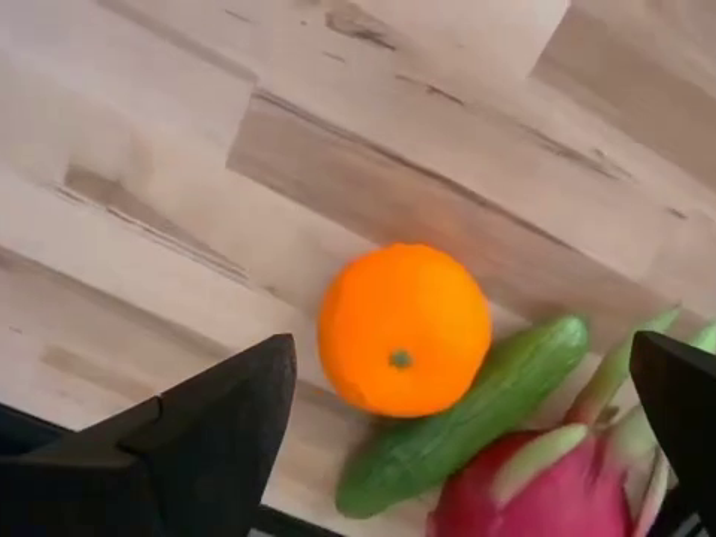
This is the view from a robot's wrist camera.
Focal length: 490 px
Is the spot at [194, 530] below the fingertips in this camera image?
Yes.
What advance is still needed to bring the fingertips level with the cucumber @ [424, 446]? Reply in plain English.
The axial distance from the jaws to the cucumber @ [424, 446] is 9.5 cm.
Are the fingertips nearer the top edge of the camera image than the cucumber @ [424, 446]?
Yes.
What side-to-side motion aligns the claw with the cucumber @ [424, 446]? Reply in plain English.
Lining my fingers up with the cucumber @ [424, 446] takes a sideways move of 1.1 cm to the left.
